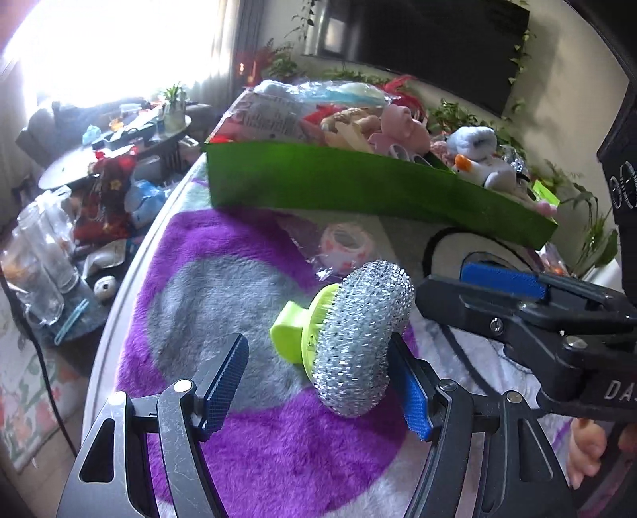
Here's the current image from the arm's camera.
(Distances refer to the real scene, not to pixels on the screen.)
the spot at column 113, row 243 to the spot at column 275, row 348 straight line: 48.8 cm
lens-to-spot at column 291, row 73 distance: 153.3 cm
the spot at column 486, row 314 range from camera: 6.9 cm
nearer item, the spot at column 461, row 291 vs the spot at column 292, row 418: the spot at column 461, row 291
